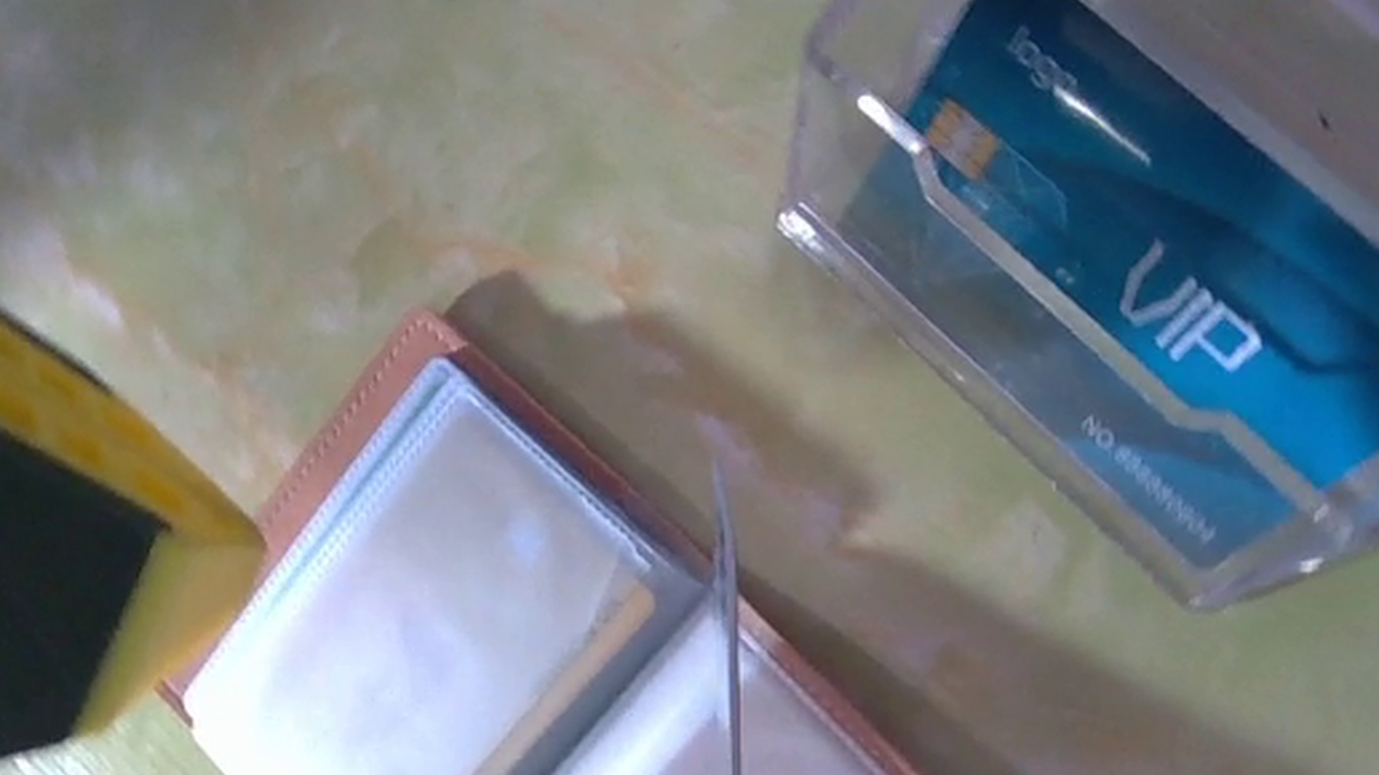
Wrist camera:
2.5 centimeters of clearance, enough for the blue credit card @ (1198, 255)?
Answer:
No.
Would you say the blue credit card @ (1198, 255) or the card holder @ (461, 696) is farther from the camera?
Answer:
card holder
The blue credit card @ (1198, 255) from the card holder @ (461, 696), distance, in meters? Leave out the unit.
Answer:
0.145
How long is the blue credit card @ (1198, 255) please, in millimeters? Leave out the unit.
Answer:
84
